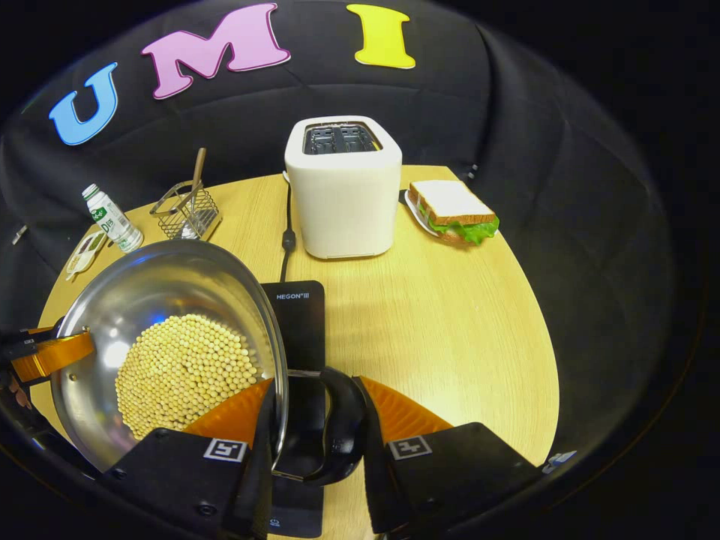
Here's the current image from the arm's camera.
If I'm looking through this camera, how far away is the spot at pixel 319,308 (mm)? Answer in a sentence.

The spot at pixel 319,308 sits 227 millimeters from the camera.

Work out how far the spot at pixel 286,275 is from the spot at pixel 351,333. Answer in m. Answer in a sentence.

The straight-line distance between the spot at pixel 286,275 and the spot at pixel 351,333 is 0.128 meters.

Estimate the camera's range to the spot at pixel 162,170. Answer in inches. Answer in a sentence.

From the viewpoint of this photo, the spot at pixel 162,170 is 19.2 inches away.

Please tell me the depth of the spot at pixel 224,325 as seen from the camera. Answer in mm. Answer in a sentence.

From the lens, the spot at pixel 224,325 is about 178 millimeters away.

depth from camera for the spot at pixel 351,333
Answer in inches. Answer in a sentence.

In camera coordinates, the spot at pixel 351,333 has a depth of 10.1 inches.

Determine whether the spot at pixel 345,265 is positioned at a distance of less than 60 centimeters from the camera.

Yes.

